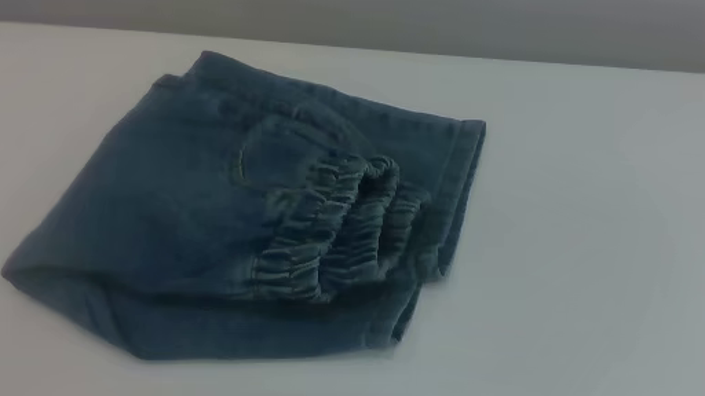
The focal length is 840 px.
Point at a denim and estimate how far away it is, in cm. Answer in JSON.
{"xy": [262, 216], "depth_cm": 56.2}
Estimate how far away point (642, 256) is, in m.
0.60
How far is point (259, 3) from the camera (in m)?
0.82
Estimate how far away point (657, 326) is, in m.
0.56
